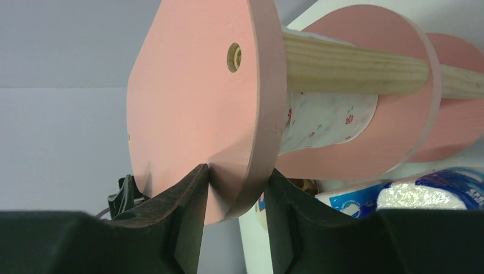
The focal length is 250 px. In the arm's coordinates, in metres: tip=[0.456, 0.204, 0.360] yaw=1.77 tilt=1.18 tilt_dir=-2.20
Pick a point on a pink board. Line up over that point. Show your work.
Pink board: pixel (365, 25)
Where the gripper would land: (377, 146)
Error right in the image: about -0.015 m
Error up in the image: about 0.109 m
Image right, in the arm's axes = (cos(yaw), sin(yaw)) = (cos(1.77), sin(1.77)) = (-0.198, 0.980)
Image up, in the arm's axes = (-sin(yaw), cos(yaw)) = (-0.980, -0.198)
Move = error right * image right + error up * image up = -0.015 * (-0.198, 0.980) + 0.109 * (-0.980, -0.198) = (-0.104, -0.036) m
Goal = tip + move = (0.456, 0.204) + (-0.104, -0.036) = (0.352, 0.168) m
Distance to move = sqrt((-0.104)^2 + (-0.036)^2) = 0.110 m
Lined up before moving (within 0.02 m)? 0.110 >= 0.02, so no
